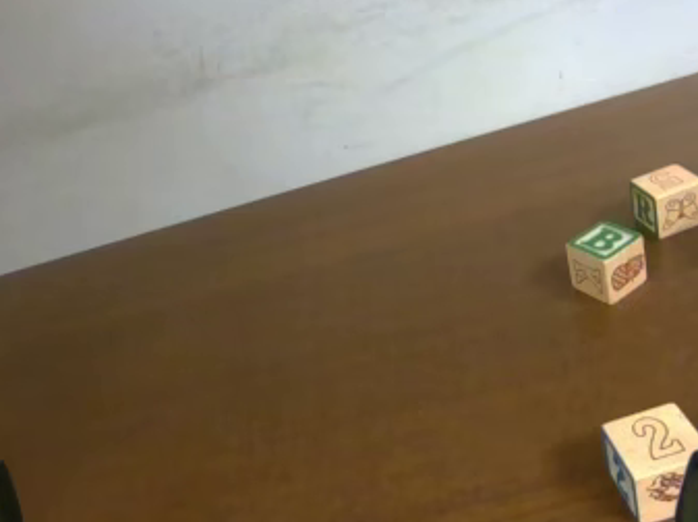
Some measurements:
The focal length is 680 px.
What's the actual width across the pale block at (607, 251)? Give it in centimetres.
4.0
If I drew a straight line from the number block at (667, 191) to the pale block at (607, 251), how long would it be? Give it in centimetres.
6.6
